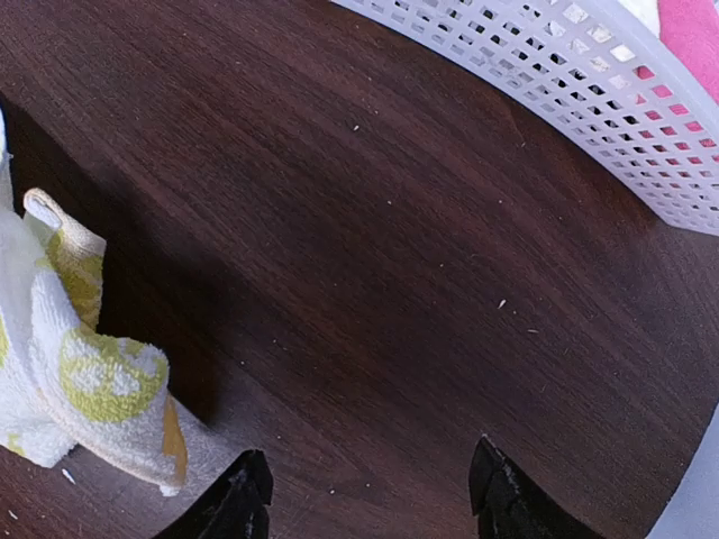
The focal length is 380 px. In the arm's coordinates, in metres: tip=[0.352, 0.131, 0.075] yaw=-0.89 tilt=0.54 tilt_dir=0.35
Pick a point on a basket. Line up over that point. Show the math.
Basket: pixel (578, 61)
Where the gripper would land: (341, 407)
Error right in the image ≈ 0.078 m
Error up in the image ≈ 0.130 m
Image right, in the arm's axes = (cos(yaw), sin(yaw)) = (cos(-0.89), sin(-0.89)) = (0.629, -0.777)
Image up, in the arm's axes = (-sin(yaw), cos(yaw)) = (0.777, 0.629)
Move = error right × image right + error up × image up = 0.078 × (0.629, -0.777) + 0.130 × (0.777, 0.629) = (0.150, 0.021) m
Target = tip + move = (0.352, 0.131) + (0.150, 0.021) = (0.502, 0.152) m
Length of the move = √(0.150² + 0.021²) = 0.151 m
Lined up before the move (within 0.02 m)? 0.151 ≥ 0.02, so no
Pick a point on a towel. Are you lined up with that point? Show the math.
Towel: pixel (75, 386)
Where the gripper would land: (341, 407)
Error right in the image ≈ -0.083 m
Error up in the image ≈ 0.021 m
Image right, in the arm's axes = (cos(yaw), sin(yaw)) = (cos(-0.89), sin(-0.89)) = (0.629, -0.777)
Image up, in the arm's axes = (-sin(yaw), cos(yaw)) = (0.777, 0.629)
Move = error right × image right + error up × image up = -0.083 × (0.629, -0.777) + 0.021 × (0.777, 0.629) = (-0.036, 0.078) m
Target = tip + move = (0.352, 0.131) + (-0.036, 0.078) = (0.316, 0.209) m
Length of the move = √((-0.036)² + 0.078²) = 0.086 m
Lined up (within 0.02 m)? 0.086 ≥ 0.02, so no
